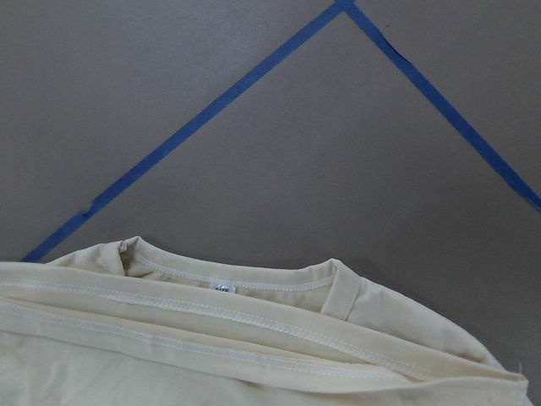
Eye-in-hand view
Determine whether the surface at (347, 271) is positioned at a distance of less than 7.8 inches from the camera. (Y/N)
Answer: N.
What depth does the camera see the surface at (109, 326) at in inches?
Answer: About 11.2 inches.
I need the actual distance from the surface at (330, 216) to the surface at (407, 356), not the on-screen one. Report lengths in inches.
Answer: About 4.3 inches.
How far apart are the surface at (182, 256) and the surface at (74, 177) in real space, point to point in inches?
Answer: About 4.3 inches.
